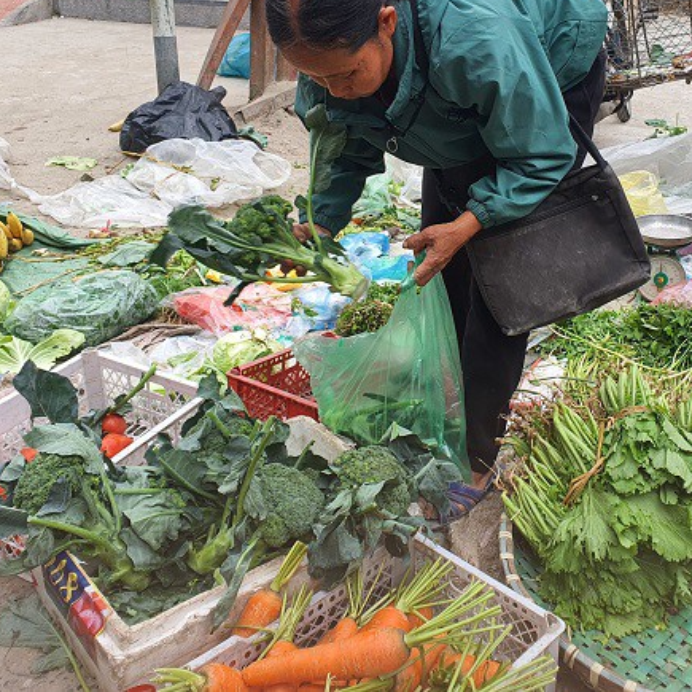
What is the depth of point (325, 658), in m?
1.659
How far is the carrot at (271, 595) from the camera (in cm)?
176.3
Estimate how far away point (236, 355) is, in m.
3.158
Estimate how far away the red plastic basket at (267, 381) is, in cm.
266.0
